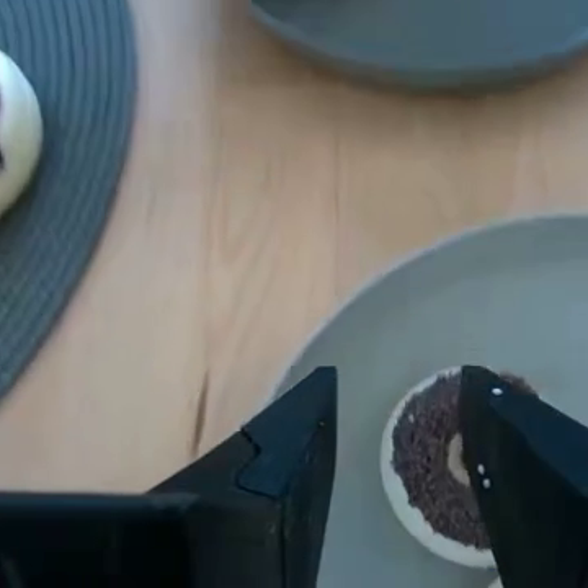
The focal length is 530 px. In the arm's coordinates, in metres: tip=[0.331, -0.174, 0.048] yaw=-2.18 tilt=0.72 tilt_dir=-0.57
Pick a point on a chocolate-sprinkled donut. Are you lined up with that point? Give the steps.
Chocolate-sprinkled donut: pixel (441, 487)
Spot straight below the gripper: (375, 424)
Offset right in the picture ≈ 0.016 m
Offset up in the picture ≈ -0.018 m
Picture right, in the arm's axes = (cos(yaw), sin(yaw)) = (cos(-2.18), sin(-2.18)) = (-0.572, -0.820)
Picture up, in the arm's axes = (-sin(yaw), cos(yaw)) = (0.820, -0.572)
Move = offset right × picture right + offset up × picture up = 0.016 × (-0.572, -0.820) + (-0.018) × (0.820, -0.572) = (-0.024, -0.003) m
Goal = tip + move = (0.331, -0.174) + (-0.024, -0.003) = (0.307, -0.177) m
Distance to move = √((-0.024)² + (-0.003)²) = 0.024 m
Lined up (within 0.02 m)? 0.024 ≥ 0.02, so no
